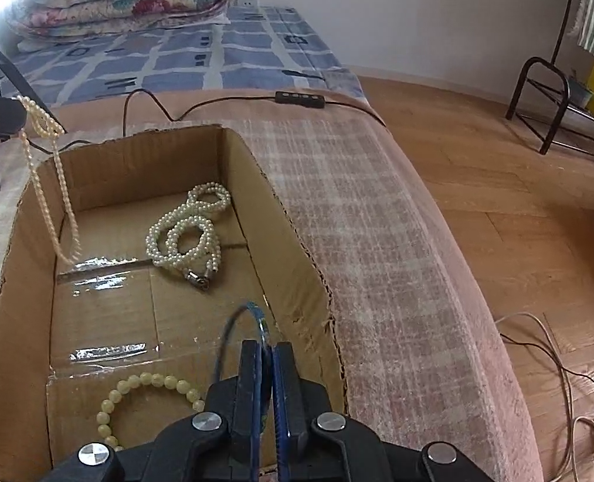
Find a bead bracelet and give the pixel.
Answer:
(139, 390)

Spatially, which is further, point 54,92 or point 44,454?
point 54,92

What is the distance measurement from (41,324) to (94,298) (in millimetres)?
45

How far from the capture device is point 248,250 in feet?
0.902

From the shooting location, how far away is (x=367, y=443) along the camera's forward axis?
68 mm

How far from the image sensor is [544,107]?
164.9cm

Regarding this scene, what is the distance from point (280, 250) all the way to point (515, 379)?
0.216m

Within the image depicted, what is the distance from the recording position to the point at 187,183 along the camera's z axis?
0.312 metres

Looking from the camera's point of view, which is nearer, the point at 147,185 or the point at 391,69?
the point at 147,185

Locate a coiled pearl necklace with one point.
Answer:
(192, 229)

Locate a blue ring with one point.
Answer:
(241, 318)

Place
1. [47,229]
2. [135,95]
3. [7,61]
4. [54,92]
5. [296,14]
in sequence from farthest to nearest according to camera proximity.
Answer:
[296,14] > [54,92] > [135,95] > [7,61] > [47,229]

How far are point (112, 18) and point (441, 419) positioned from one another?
1.188m

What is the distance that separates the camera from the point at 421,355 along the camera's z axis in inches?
8.79

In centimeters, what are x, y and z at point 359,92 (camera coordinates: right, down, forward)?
(11.2, -25.7, 58.5)

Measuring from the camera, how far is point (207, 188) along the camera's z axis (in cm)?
30.9

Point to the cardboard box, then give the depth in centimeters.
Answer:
(303,259), 20.0 centimeters

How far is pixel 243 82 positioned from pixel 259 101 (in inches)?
5.11

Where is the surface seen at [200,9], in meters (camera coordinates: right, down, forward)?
(-0.265, -0.696, 0.886)

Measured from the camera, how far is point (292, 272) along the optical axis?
210 mm

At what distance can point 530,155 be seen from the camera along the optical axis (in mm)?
1276

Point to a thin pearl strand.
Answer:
[44, 178]
